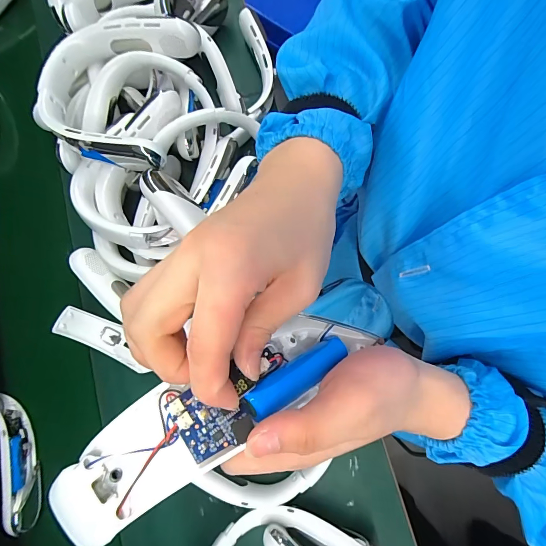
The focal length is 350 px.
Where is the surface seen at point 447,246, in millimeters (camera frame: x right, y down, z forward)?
(105, -16, 210)

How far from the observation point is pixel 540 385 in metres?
0.208

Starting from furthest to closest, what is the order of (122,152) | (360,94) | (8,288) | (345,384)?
(8,288)
(122,152)
(360,94)
(345,384)

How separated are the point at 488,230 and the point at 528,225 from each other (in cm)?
1.8

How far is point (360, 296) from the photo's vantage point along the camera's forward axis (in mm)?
255

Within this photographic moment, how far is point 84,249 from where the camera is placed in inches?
19.83

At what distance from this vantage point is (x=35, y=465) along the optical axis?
502mm

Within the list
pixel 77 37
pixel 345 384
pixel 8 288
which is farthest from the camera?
pixel 8 288

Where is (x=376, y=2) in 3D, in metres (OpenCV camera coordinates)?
(0.069, -0.179, 0.230)

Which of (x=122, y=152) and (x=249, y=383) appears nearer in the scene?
(x=249, y=383)

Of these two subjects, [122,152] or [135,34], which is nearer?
[122,152]

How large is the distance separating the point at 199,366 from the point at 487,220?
16.5 centimetres

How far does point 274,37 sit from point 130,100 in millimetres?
673

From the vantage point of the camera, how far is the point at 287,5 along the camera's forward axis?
1.052 metres

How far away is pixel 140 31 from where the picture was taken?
47.9 cm

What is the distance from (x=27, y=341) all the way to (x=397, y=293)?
70.2cm

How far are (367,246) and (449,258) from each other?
0.285 feet

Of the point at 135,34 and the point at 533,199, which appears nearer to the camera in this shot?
the point at 533,199

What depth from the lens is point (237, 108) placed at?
574mm

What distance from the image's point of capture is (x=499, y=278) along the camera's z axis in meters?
0.178

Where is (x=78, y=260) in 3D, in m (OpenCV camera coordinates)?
(-0.275, -0.018, 0.492)

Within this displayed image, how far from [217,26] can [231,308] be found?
69.7 cm

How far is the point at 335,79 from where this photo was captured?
8.38 inches
